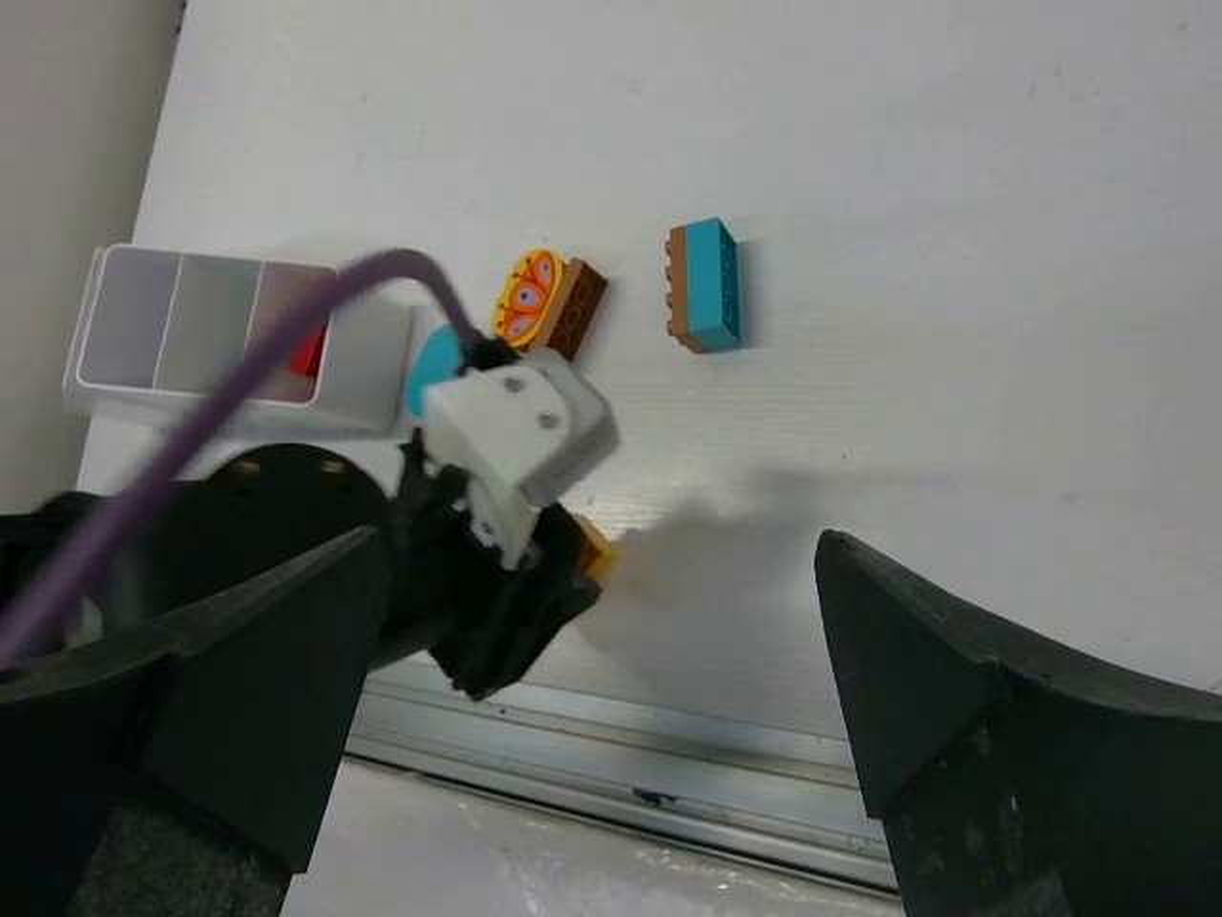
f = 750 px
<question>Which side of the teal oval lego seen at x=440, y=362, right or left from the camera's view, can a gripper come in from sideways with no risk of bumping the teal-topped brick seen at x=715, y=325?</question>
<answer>Left</answer>
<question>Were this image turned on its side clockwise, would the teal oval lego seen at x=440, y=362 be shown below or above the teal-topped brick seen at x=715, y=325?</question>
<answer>Above</answer>
